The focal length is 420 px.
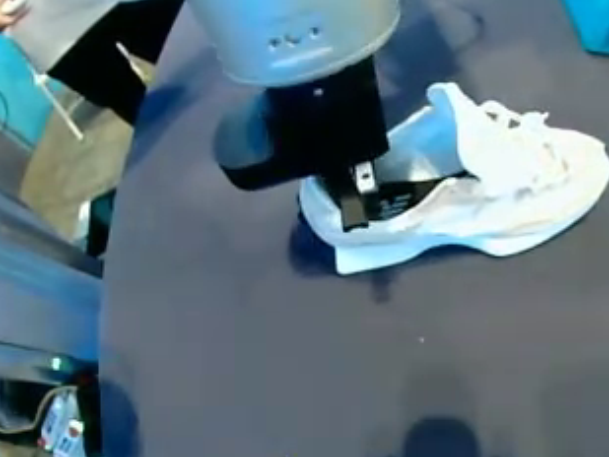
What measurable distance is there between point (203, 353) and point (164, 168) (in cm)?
25.5

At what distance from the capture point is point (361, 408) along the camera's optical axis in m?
0.35

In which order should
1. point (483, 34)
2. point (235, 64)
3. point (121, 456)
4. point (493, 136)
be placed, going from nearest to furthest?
point (235, 64)
point (493, 136)
point (121, 456)
point (483, 34)

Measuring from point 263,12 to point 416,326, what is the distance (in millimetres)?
298

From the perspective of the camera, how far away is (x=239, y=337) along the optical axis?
1.357 ft

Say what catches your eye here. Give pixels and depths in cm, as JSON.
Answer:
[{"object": "shoe", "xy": [483, 186], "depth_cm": 28.7}]

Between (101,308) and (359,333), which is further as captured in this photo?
(101,308)

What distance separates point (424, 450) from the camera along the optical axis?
0.32 meters

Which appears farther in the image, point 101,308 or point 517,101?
point 101,308

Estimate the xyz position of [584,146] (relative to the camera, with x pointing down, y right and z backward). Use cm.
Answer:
(-8.9, 24.5, -31.5)

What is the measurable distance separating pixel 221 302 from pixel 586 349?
369 millimetres

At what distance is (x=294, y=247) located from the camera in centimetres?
43.1

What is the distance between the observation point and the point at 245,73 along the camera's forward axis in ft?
0.62

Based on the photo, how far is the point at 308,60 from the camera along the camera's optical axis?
17.8 cm

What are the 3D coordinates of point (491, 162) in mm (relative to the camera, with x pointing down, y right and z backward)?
(-52, 131, -277)

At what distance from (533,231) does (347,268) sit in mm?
177

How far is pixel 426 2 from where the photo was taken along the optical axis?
532 millimetres

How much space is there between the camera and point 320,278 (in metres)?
0.41
